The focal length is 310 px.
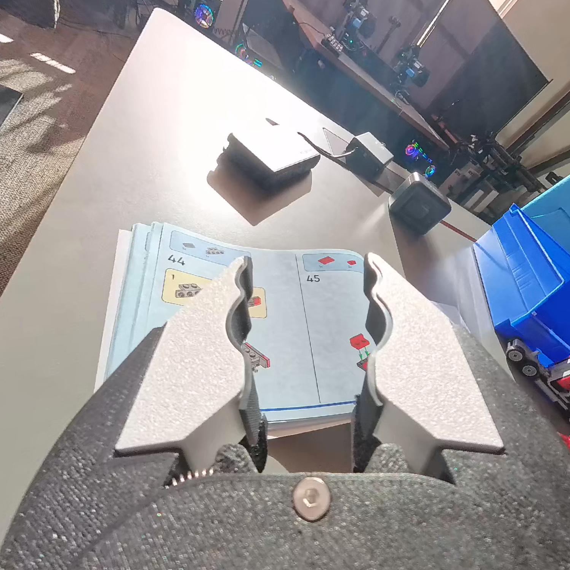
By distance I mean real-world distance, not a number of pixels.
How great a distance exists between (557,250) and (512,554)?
28.63 inches

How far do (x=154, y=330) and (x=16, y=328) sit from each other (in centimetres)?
8.3

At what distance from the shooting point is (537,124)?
416.2 centimetres

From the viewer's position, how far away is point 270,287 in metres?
0.22

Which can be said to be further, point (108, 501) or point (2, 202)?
point (2, 202)

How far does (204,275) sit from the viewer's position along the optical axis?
0.663 ft

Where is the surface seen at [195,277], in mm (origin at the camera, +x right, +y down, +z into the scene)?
(-55, -4, 197)

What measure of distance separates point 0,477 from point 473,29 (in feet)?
15.50

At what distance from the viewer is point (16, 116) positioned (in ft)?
4.28

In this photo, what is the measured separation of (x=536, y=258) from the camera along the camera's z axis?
409mm

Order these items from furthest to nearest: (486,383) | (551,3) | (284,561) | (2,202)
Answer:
(551,3) > (2,202) > (486,383) > (284,561)

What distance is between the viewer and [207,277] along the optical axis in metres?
0.20

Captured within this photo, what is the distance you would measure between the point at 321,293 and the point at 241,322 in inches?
4.78

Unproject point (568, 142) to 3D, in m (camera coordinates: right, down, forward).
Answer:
(4.422, -2.212, 4.464)

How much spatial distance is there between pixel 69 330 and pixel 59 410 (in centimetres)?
3.5

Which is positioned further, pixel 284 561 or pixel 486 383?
pixel 486 383

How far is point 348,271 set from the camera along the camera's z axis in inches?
9.24

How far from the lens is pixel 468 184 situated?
14.007ft

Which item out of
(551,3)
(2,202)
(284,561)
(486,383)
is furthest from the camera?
(551,3)

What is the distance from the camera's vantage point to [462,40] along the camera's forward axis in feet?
10.77

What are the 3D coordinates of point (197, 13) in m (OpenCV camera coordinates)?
(-0.589, -1.851, 2.198)

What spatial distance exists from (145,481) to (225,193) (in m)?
0.24
